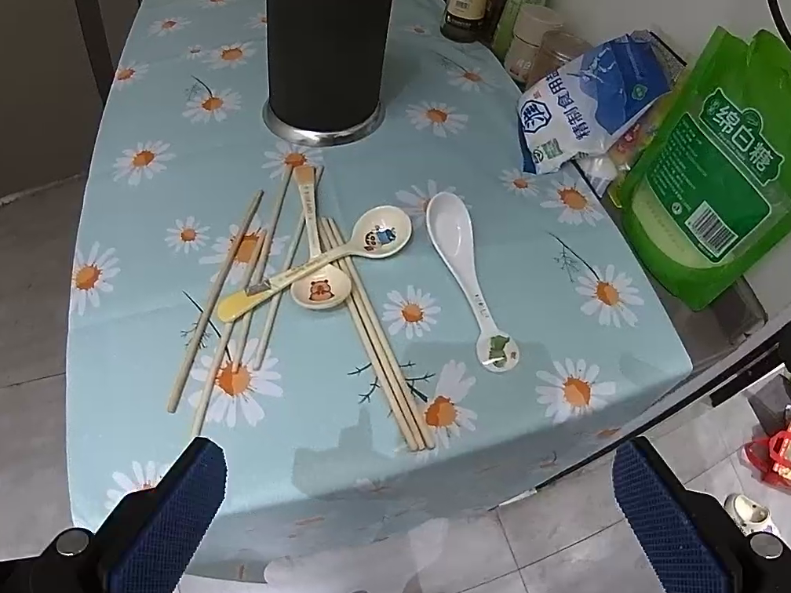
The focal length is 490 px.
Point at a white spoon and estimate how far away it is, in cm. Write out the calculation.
Pixel: (461, 263)
Opposite edges: (438, 194), (502, 372)
Apparent size = sqrt((502 - 438)**2 + (372 - 194)**2) = 189 px
Real size ~ 14.3 cm
Depth = focal length * real size / apparent size = 490 * 14.3 / 189 = 37.1 cm
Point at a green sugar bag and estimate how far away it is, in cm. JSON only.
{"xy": [735, 169], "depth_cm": 31.0}
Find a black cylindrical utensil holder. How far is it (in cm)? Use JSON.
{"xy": [329, 40], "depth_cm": 33.5}
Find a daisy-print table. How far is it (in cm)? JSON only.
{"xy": [163, 377], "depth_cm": 28.5}
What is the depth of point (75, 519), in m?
0.222
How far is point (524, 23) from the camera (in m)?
0.464
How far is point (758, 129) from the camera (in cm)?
28.2
